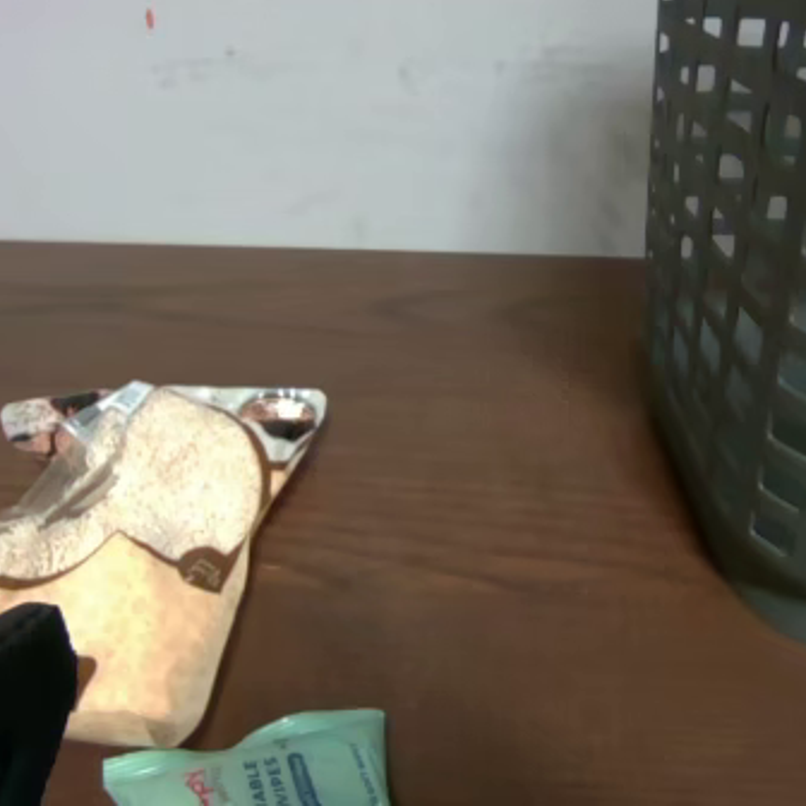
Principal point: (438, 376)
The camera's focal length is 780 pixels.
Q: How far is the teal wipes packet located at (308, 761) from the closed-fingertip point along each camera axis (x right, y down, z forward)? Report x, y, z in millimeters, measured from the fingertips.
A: (-37, 79, 131)
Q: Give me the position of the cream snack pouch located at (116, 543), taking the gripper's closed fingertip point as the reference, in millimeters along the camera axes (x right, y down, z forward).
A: (-128, 33, 215)
